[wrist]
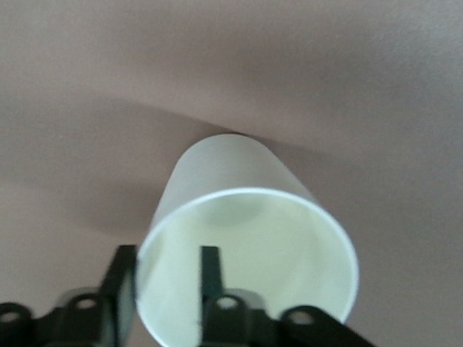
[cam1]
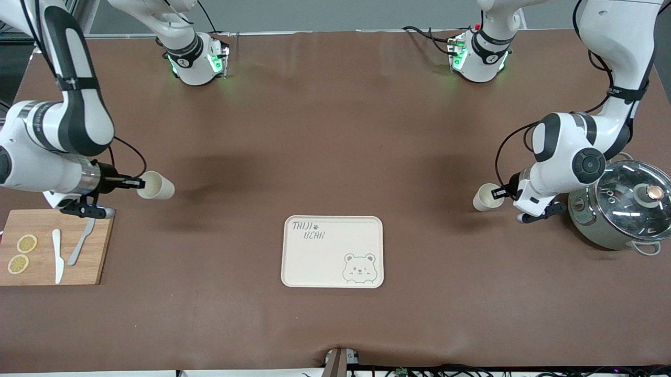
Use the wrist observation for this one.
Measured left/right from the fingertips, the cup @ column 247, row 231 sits 3.7 centimeters right.
